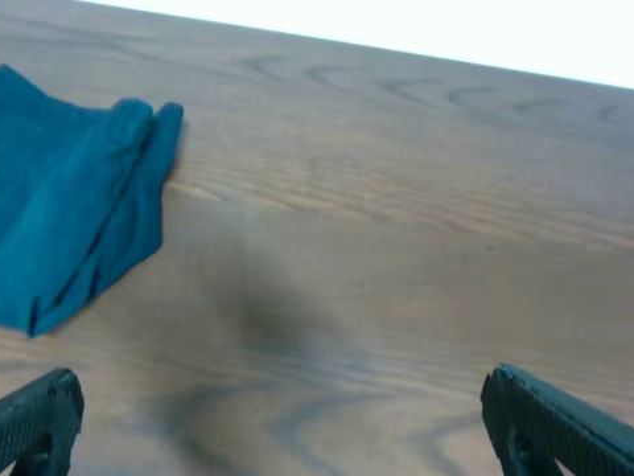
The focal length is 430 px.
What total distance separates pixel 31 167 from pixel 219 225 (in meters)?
0.186

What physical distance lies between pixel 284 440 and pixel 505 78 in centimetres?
61.8

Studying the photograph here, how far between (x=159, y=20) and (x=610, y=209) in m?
0.650

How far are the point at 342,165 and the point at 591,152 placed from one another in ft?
1.170

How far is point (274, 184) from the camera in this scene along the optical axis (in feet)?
1.512

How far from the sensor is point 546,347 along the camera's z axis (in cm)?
41.1

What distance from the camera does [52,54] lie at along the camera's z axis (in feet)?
1.701

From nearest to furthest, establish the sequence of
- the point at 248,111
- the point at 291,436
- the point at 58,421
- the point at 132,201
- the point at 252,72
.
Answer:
the point at 58,421 → the point at 291,436 → the point at 132,201 → the point at 248,111 → the point at 252,72

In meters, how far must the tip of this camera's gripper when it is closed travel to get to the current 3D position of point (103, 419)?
0.268

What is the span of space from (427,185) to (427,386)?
9.21 inches

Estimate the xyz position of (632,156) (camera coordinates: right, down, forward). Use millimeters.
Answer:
(429, -111, 617)

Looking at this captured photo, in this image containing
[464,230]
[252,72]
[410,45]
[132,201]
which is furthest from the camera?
[410,45]

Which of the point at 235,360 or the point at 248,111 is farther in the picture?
the point at 248,111

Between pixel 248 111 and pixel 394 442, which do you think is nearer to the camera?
pixel 394 442

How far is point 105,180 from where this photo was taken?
1.180 ft

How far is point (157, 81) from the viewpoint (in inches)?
20.68

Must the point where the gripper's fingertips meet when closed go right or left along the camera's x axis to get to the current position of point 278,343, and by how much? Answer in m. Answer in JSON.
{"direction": "left", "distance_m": 0.025}

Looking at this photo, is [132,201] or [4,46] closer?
[132,201]

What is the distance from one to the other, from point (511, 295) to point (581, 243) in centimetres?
13.0

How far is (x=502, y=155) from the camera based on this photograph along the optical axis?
0.564m

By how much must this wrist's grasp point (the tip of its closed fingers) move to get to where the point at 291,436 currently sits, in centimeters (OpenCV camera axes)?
(-1.1, 11.5, 22.4)

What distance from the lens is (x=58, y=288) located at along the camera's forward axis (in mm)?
311

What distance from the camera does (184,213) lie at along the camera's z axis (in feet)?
1.364

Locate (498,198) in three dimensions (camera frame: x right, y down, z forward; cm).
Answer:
(21.0, -4.5, 51.6)

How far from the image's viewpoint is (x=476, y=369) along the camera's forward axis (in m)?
0.384

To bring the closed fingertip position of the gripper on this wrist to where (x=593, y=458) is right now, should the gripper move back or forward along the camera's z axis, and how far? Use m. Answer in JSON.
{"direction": "back", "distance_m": 0.029}

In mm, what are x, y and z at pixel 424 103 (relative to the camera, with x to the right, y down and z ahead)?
(145, -183, 599)
